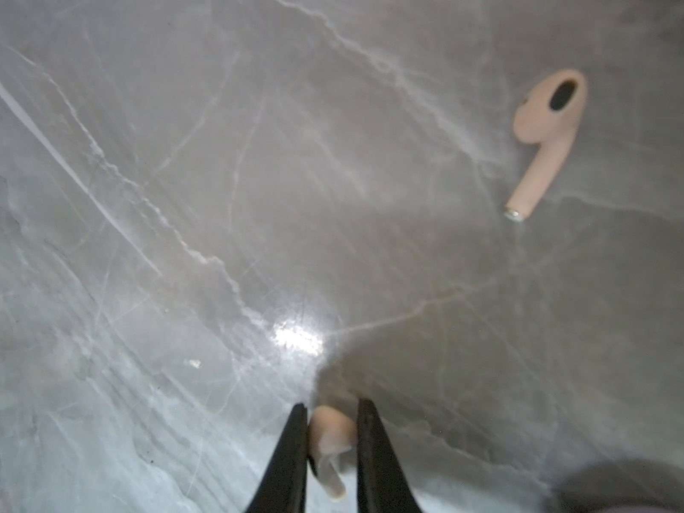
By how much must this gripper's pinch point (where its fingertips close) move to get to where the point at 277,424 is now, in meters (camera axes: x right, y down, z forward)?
(-0.020, 0.009, 0.013)

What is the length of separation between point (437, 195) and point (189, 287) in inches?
3.71

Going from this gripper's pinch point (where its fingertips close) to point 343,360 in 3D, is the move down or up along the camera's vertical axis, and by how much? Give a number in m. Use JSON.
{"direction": "up", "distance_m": 0.017}

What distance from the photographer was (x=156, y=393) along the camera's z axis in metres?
0.118

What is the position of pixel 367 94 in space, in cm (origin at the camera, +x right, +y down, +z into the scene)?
(0.7, -4.5, 8.7)

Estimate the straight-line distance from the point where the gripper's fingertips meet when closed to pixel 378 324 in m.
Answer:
0.034

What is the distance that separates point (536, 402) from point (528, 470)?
21mm

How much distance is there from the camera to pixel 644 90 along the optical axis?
0.246ft

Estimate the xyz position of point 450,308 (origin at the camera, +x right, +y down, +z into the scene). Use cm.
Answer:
(3.3, 1.5, 9.1)

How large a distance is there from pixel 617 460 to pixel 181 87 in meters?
0.175

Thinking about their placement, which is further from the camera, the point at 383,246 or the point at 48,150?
the point at 48,150

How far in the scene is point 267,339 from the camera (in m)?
0.104

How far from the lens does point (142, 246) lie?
11.0cm

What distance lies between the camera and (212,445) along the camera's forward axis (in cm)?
11.6

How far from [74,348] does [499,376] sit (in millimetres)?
174

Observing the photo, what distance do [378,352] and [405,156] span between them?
0.059 meters

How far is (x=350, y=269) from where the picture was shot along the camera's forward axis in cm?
9.5

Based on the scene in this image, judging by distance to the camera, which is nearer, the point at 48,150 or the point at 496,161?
the point at 496,161

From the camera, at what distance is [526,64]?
3.10 inches

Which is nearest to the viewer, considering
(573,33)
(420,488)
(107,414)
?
(573,33)

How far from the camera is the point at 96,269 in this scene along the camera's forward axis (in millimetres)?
116

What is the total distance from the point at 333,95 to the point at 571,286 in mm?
86

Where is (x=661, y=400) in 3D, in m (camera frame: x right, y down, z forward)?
(0.086, 0.036, 0.083)

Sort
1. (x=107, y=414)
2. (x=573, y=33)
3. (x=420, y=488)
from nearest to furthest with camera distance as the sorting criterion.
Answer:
(x=573, y=33), (x=420, y=488), (x=107, y=414)

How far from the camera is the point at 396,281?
93 mm

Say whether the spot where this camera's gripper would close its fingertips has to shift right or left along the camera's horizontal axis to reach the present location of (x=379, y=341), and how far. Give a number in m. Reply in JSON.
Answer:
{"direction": "right", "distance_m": 0.017}
